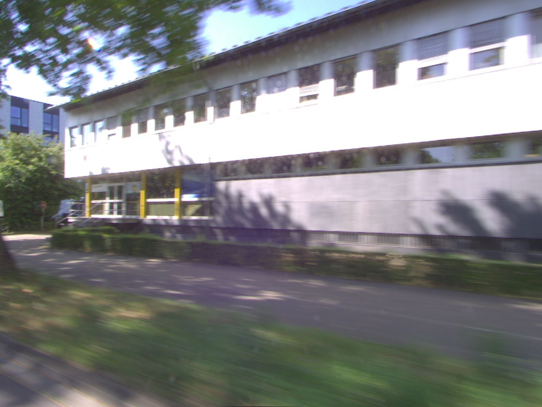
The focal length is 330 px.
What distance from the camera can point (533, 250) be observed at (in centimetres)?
1028

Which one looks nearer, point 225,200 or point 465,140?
point 465,140

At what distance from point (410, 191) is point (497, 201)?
8.42ft

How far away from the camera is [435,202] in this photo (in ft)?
38.1

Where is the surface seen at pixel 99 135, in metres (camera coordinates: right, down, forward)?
(-13.27, -5.09, 25.39)

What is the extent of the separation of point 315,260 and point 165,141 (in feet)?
41.7

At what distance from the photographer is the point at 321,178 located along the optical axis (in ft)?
45.2

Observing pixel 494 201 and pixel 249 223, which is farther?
pixel 249 223

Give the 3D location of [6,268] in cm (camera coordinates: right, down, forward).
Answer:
(-538, 126, 654)

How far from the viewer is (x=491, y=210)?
10.8 metres

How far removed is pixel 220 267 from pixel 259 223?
6.14 meters

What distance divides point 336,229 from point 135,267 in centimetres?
768

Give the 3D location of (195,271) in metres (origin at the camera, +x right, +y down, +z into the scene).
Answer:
(-2.03, 1.75, 8.81)

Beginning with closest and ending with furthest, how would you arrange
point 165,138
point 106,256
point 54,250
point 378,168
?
1. point 106,256
2. point 378,168
3. point 54,250
4. point 165,138

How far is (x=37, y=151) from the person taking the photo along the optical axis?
2691 cm

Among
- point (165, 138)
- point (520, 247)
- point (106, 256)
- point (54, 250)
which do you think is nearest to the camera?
point (520, 247)

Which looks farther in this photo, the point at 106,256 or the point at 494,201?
the point at 106,256

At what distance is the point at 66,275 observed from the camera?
7963 mm

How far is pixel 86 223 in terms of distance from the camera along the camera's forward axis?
747 inches

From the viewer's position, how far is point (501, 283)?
254 inches

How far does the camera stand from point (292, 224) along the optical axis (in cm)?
1440

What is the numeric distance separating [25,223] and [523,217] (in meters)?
32.4

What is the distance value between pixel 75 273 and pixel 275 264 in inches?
204
